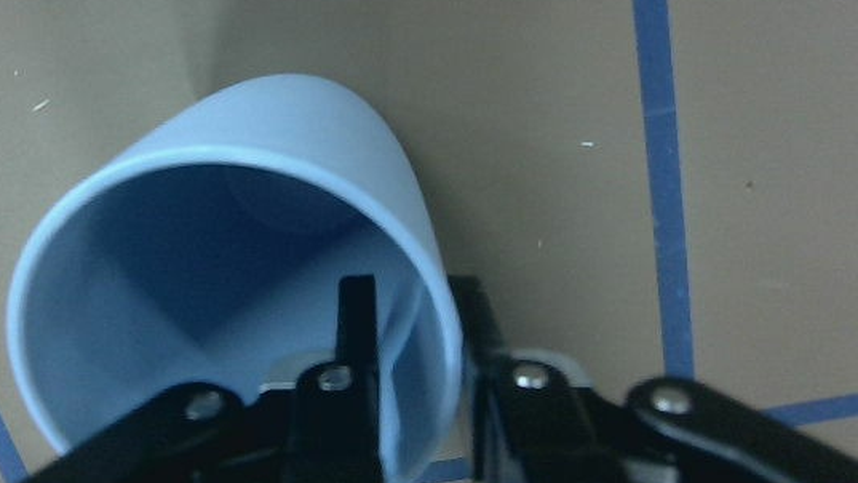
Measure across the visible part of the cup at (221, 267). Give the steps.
Actual span ≈ 7.5 cm
Endpoints: (27, 244), (451, 295)
Span in the image = sqrt((451 - 27)^2 + (295 - 244)^2) = 427 px
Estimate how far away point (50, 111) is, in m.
0.22
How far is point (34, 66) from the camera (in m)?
0.22
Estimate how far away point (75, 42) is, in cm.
21.6
